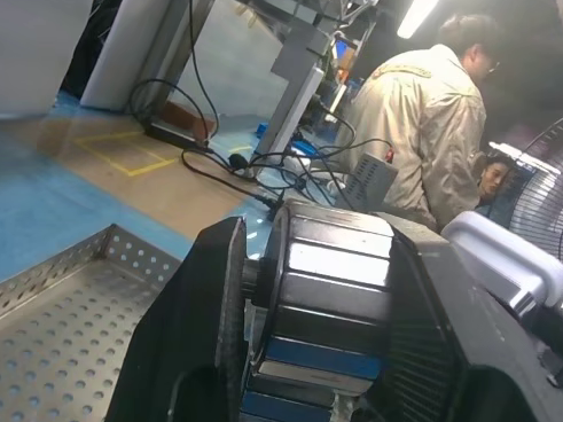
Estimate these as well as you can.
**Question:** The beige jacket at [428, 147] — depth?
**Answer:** 56.9 in

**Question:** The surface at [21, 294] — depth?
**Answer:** 13.3 in

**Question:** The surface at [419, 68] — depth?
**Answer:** 58.6 in

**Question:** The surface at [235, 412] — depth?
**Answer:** 2.6 in

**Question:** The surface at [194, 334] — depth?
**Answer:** 2.5 in

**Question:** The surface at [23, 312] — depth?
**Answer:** 13.3 in

